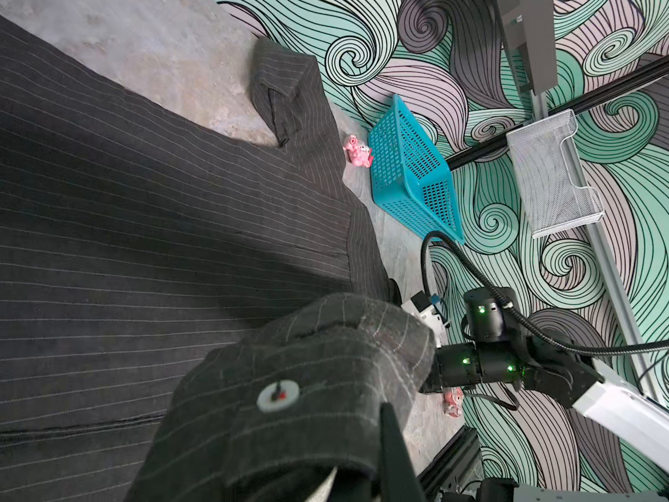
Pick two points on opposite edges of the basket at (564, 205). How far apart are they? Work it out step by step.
Actual size ≈ 27.2 cm
Edge pixels: (538, 121), (569, 228)
Size in the image = √((569 - 538)² + (228 - 121)²) = 111 px
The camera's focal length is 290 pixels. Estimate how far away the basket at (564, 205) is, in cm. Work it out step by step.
Depth = focal length × actual size / size in the image = 290 × 27.2 / 111 = 71.1 cm
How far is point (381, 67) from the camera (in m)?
0.616
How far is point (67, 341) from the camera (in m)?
0.209
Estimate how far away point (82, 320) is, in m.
0.219
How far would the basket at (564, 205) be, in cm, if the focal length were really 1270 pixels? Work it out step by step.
Depth = focal length × actual size / size in the image = 1270 × 27.2 / 111 = 311.2 cm
